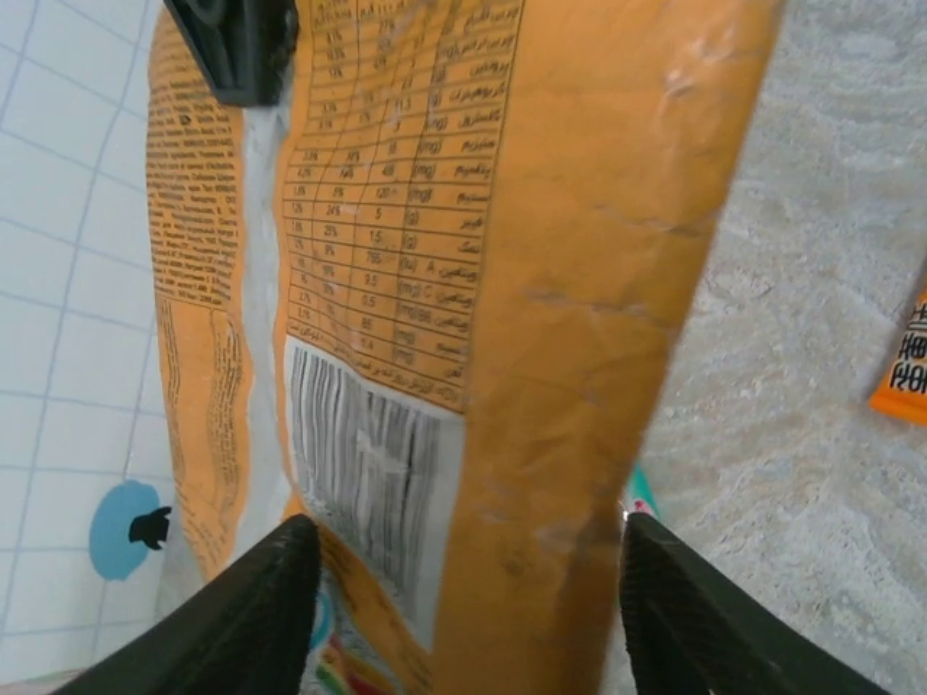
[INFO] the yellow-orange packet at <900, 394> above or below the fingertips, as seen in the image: above
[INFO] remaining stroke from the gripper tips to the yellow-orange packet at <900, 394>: 4.3 inches
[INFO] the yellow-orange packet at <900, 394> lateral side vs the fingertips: right
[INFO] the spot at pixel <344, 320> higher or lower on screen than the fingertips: higher
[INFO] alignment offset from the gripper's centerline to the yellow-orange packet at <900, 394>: right 6.4 inches; down 1.5 inches
